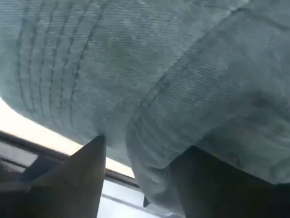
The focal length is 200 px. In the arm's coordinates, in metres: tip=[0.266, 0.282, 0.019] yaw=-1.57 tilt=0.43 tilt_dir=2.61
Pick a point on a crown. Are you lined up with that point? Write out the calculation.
Crown: at (155, 152)
Spot straight below the gripper: (139, 143)
Error right in the image ≈ 0.009 m
Error up in the image ≈ 0.009 m (measured in the arm's xy plane; from this camera angle, the point appears below the landing spot)
Image right, in the arm's axes = (cos(yaw), sin(yaw)) = (cos(-1.57), sin(-1.57)) = (0.001, -1.000)
Image up, in the arm's axes = (-sin(yaw), cos(yaw)) = (1.000, 0.001)
Move = error right × image right + error up × image up = 0.009 × (0.001, -1.000) + 0.009 × (1.000, 0.001) = (0.009, -0.009) m
Goal = tip + move = (0.266, 0.282) + (0.009, -0.009) = (0.275, 0.273) m
Length of the move = √(0.009² + (-0.009)²) = 0.013 m
Lined up (within 0.02 m)? 0.013 < 0.02, so yes
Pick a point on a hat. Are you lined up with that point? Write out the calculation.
Hat: at (128, 79)
Spot straight below the gripper: (139, 143)
Error right in the image ≈ -0.009 m
Error up in the image ≈ 0.038 m
Image right, in the arm's axes = (cos(yaw), sin(yaw)) = (cos(-1.57), sin(-1.57)) = (0.001, -1.000)
Image up, in the arm's axes = (-sin(yaw), cos(yaw)) = (1.000, 0.001)
Move = error right × image right + error up × image up = -0.009 × (0.001, -1.000) + 0.038 × (1.000, 0.001) = (0.038, 0.009) m
Goal = tip + move = (0.266, 0.282) + (0.038, 0.009) = (0.304, 0.291) m
Length of the move = √(0.038² + 0.009²) = 0.039 m
Lined up (within 0.02 m)? 0.039 ≥ 0.02, so no
